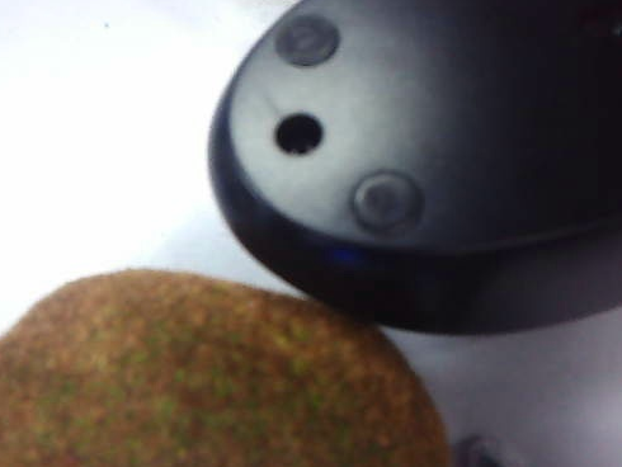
As the crow flies, the upside-down mouse @ column 458, row 150 to the surface at column 174, row 79 is 83 millimeters.
The real-world distance between the surface at column 420, row 111 and the kiwi @ column 192, row 418 is approximately 44 millimeters.
From where the picture was taken, the upside-down mouse @ column 458, row 150 is about 69 millimeters away.
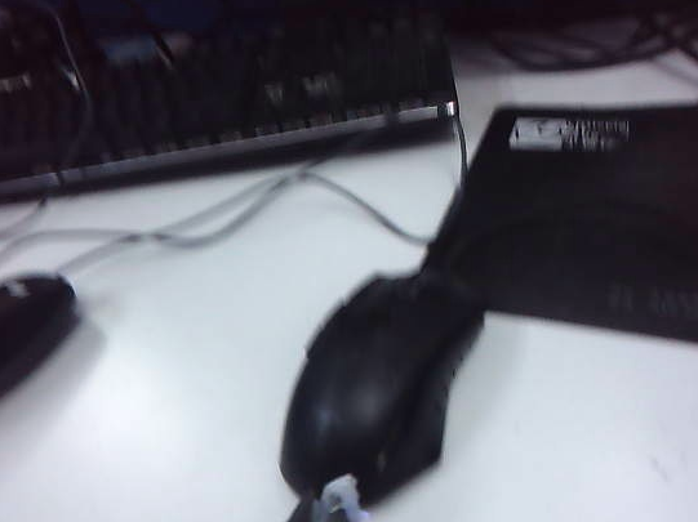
As the crow flies, the black mouse @ column 374, row 384 to the surface at column 488, row 407 is 56 millimeters.
The real-world distance between the surface at column 303, row 276 and the surface at column 493, row 16 is approximately 346 millimeters.
From where the picture was taken, the black mouse @ column 374, row 384 is about 218 millimeters away.
